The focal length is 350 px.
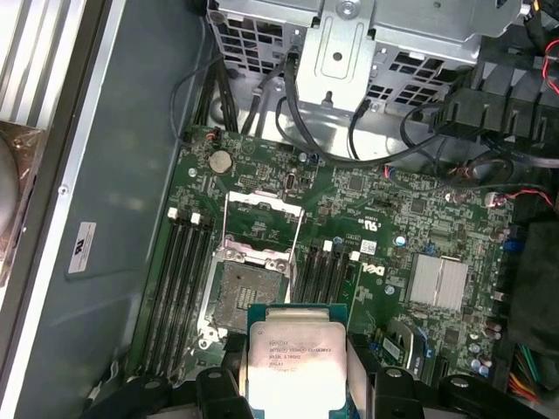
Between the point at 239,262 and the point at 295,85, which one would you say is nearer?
the point at 295,85

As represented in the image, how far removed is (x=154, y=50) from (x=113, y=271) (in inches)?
6.09

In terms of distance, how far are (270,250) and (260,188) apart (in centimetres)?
5.6

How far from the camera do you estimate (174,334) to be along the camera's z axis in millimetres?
304

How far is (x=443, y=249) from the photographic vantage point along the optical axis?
0.306 m

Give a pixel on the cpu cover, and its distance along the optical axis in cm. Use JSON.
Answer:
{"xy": [264, 197], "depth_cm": 31.0}

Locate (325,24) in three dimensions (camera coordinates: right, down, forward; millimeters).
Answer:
(33, -131, 238)

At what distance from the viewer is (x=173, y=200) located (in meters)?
0.313

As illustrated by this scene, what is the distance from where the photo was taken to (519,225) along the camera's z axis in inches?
11.61

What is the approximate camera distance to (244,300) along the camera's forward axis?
303 millimetres

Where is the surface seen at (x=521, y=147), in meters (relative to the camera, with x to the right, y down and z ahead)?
(0.176, -0.047, 0.247)

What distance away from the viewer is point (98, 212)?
0.686ft

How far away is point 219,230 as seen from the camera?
0.310 meters

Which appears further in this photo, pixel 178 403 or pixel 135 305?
pixel 135 305

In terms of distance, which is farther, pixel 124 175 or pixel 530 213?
pixel 530 213

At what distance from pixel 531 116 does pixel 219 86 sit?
0.253 meters

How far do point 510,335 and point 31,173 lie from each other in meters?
0.450

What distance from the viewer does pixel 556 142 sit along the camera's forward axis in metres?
0.239
